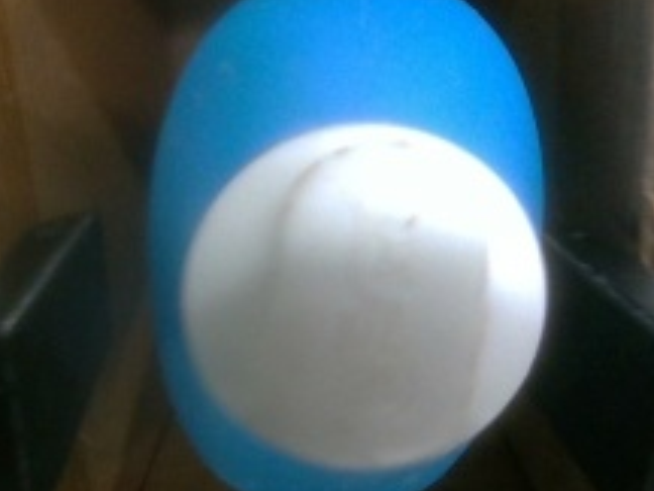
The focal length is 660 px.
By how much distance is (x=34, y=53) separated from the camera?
116 millimetres

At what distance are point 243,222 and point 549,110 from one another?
82 millimetres

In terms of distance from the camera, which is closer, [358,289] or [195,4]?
[358,289]

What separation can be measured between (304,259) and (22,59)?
0.075m

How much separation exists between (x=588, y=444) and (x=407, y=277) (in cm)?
3.5

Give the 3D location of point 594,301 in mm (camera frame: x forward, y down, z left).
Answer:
(82, 7, -31)

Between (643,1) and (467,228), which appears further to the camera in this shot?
(643,1)

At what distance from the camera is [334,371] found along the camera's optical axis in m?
0.072

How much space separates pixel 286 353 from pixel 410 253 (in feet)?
0.055

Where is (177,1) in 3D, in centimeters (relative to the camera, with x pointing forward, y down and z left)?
(24.0, -9.2, 5.6)

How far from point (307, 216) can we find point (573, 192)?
0.057 metres

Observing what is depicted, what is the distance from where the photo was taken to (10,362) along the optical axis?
0.066m

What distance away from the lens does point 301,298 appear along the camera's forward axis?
7.0 centimetres

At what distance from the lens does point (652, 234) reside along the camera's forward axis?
8.3 centimetres

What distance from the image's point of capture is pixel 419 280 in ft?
0.233

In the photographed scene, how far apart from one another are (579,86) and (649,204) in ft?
0.107

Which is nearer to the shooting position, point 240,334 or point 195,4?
point 240,334

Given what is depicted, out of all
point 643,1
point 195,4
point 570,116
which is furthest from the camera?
point 195,4

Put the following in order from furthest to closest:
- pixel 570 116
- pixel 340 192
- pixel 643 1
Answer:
pixel 570 116 → pixel 643 1 → pixel 340 192

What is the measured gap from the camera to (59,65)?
128 mm

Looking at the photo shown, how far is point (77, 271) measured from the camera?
86 millimetres

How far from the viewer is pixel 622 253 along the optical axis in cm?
8.8

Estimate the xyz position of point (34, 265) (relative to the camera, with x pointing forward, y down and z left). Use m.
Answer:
(0.079, 0.003, 0.037)
